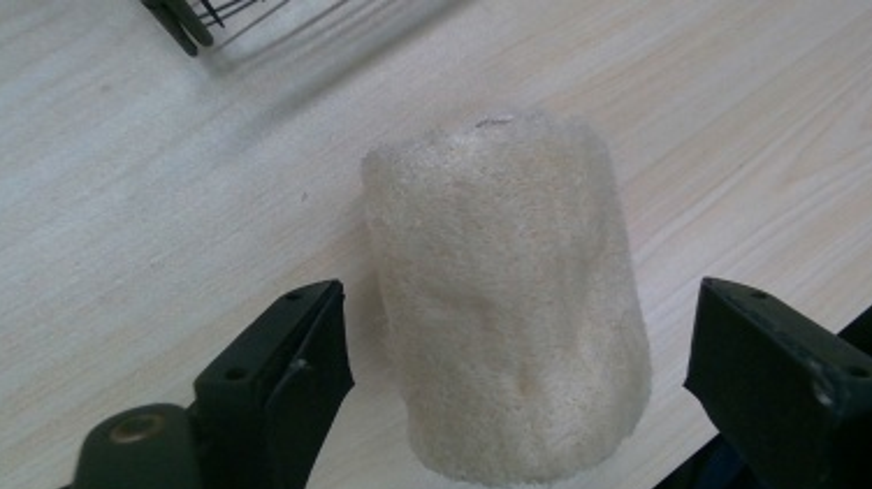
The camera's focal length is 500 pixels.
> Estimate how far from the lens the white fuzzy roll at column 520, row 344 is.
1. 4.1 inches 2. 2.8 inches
1
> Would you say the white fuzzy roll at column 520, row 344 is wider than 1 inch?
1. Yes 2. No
1
